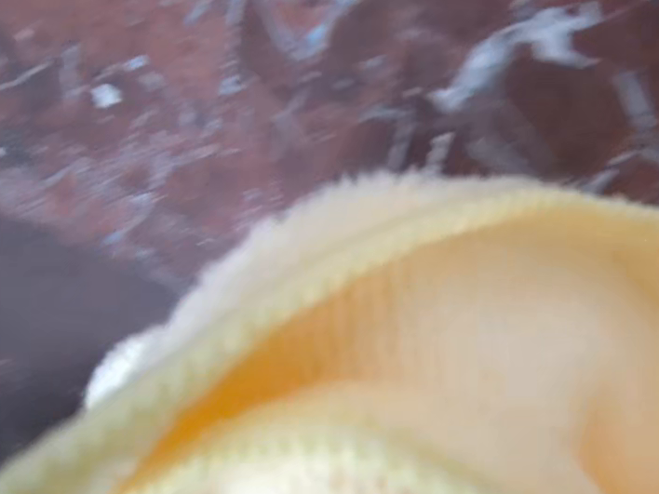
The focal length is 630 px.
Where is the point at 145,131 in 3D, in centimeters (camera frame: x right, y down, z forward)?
(-4.7, -2.9, 19.6)

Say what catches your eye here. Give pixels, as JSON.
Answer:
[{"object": "crumpled yellow cloth", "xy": [532, 464]}]

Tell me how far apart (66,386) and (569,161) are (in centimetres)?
17.0

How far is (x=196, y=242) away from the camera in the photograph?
196 mm

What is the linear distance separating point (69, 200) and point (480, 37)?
0.421 feet

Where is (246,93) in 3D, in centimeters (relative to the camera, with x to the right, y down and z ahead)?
(-1.9, -3.7, 18.2)

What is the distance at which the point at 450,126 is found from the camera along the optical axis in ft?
0.53

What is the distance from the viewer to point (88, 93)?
20.1 centimetres

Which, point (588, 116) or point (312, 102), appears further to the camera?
point (312, 102)

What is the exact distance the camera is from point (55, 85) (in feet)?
0.67

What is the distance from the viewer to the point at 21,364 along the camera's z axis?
229mm

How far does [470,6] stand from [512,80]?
0.02 meters

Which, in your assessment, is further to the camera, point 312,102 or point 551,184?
point 312,102

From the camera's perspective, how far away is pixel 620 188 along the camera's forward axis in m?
0.15

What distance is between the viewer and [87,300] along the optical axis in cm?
21.5

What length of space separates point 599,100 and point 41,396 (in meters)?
0.19

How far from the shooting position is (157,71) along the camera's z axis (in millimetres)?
191

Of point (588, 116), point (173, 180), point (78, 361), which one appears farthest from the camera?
point (78, 361)
